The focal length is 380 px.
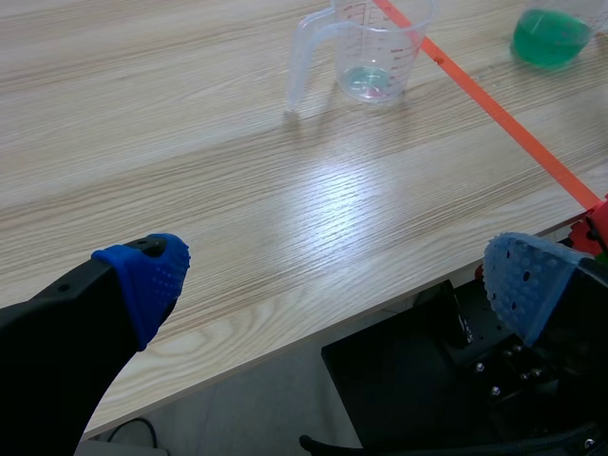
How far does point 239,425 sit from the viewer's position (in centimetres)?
83.8

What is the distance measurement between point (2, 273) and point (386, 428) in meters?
0.414

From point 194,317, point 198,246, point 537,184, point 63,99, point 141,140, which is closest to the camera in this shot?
point 194,317

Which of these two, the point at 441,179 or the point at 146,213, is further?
the point at 441,179

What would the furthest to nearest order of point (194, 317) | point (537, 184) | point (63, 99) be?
1. point (63, 99)
2. point (537, 184)
3. point (194, 317)

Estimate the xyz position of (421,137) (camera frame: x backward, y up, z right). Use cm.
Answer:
(-36.1, 9.5, 11.1)

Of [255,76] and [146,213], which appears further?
[255,76]

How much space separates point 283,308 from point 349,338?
24.9 cm

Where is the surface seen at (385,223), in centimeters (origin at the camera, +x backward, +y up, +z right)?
(-30.9, 0.9, 6.5)

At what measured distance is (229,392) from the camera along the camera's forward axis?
871 millimetres

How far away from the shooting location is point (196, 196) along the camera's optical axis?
1.051ft

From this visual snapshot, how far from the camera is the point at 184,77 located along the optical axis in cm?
40.3

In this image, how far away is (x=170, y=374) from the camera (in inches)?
9.64

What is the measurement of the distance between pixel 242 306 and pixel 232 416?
692mm

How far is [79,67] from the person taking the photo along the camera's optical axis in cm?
40.9

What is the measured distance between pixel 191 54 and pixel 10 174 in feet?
0.732

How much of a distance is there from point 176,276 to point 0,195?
31.4 cm

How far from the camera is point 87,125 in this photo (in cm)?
36.2

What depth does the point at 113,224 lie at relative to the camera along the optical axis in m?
0.304

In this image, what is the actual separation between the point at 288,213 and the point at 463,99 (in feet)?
0.764

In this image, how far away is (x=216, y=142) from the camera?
354 mm

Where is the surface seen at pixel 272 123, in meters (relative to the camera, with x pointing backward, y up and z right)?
(-0.368, 0.111, -0.034)
